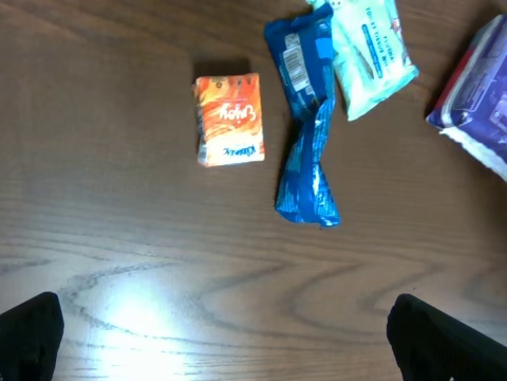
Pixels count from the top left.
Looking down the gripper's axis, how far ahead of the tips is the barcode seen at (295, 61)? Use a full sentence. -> The axial distance from the jaws to the barcode seen at (295, 61) is 9.4 in.
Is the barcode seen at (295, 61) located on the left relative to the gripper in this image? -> No.
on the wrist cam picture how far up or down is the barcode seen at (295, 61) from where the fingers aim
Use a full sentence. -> In tool coordinates, the vertical delta from the gripper's pointing axis to the barcode seen at (295, 61) is 1.7 in up.
